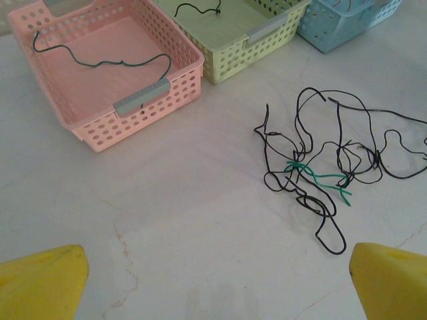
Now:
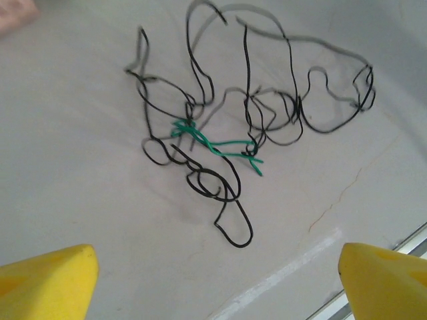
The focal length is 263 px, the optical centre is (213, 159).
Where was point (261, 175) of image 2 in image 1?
[350, 205]
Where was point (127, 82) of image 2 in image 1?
[253, 136]
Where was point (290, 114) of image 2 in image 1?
[372, 162]
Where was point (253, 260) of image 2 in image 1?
[345, 267]
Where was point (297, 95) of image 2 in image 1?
[376, 149]
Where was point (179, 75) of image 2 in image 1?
[287, 133]
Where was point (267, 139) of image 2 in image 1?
[354, 178]
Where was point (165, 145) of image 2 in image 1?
[278, 178]
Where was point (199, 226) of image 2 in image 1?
[303, 236]
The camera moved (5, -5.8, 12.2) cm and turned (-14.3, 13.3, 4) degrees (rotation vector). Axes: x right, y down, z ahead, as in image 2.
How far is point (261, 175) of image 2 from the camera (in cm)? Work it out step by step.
Match in image 1: (350, 205)
Lens distortion: small
Without the rotation = (350, 205) rotated by (14.3, -13.3, -4) degrees = (279, 131)
Disparity in y = 131 - 175 = -44 px
Pixels from centre = 131 - 159 = -28 px
Depth = (focal length × move down - pixels from centre × move ahead) / disparity = (263 × (-5.8) - (-28) × 12.2) / (-44) = (-1525.4 - (-341.6)) / (-44) = -1183.8 / (-44) = 26.9 cm
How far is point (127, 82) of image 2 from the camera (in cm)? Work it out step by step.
Match in image 1: (253, 136)
Lens distortion: small
Without the rotation = (253, 136) rotated by (14.3, -13.3, -4) degrees = (188, 66)
Disparity in x = 188 - 127 = 61 px
Pixels from centre = 188 - 213 = -25 px
Depth = (focal length × move right - pixels from centre × move ahead) / disparity = (263 × 5 - (-25) × 12.2) / 61 = (1315 - (-305)) / 61 = 1620 / 61 = 26.6 cm
